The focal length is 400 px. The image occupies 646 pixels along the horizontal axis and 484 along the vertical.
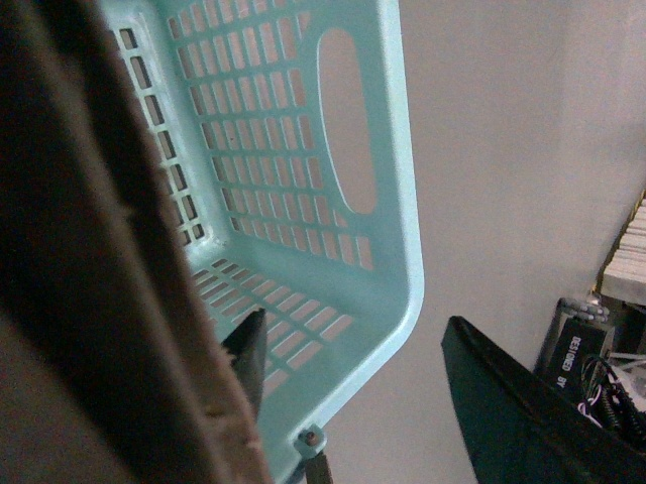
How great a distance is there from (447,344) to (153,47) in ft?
0.966

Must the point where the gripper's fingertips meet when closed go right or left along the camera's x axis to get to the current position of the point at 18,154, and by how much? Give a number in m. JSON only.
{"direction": "left", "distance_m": 0.045}

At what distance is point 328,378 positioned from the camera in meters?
0.234

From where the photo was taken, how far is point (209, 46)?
0.272 meters

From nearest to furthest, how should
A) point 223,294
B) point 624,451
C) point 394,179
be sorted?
point 624,451, point 394,179, point 223,294

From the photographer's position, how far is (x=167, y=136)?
0.310 m

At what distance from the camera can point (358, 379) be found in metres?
0.235

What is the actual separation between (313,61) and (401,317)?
161 mm

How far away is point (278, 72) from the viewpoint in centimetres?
24.6

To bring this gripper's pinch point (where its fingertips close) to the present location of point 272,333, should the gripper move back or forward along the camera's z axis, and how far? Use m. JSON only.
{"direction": "forward", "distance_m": 0.172}

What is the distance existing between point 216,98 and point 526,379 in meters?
0.278

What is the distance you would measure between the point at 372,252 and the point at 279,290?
3.57 inches

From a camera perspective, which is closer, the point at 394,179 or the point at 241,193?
the point at 394,179

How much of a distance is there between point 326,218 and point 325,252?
0.094 ft

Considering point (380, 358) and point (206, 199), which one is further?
point (206, 199)

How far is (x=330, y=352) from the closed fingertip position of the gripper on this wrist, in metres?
0.156

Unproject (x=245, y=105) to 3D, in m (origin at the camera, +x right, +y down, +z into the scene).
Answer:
(-0.053, -0.098, 0.277)

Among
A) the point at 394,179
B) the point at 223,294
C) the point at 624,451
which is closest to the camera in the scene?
the point at 624,451

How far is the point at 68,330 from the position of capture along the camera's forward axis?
5.5 centimetres

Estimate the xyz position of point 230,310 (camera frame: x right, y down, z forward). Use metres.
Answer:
(-0.068, 0.046, 0.300)

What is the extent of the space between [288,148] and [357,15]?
100mm

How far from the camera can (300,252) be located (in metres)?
0.310

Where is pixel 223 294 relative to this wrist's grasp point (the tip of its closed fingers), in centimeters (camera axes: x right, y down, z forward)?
(-8.7, 1.6, 21.6)

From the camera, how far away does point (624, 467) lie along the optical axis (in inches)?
2.51

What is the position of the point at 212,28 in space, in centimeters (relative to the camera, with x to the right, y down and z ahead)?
(-7.2, -14.3, 26.2)

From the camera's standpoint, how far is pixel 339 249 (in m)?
0.281

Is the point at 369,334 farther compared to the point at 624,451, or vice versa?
the point at 369,334
